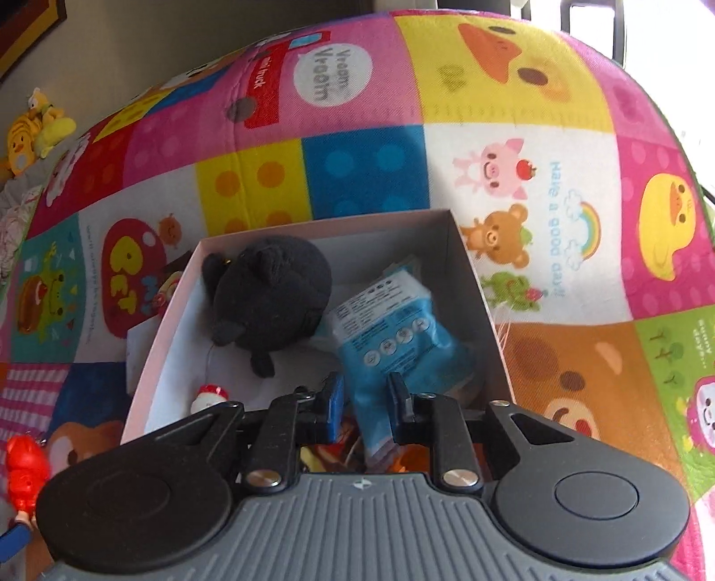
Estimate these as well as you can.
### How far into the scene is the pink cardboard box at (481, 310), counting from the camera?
0.170 m from the camera.

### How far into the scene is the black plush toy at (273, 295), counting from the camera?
0.200 m from the camera.

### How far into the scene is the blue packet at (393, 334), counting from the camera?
0.177 m from the camera.

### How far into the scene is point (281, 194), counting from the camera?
0.266 m from the camera.

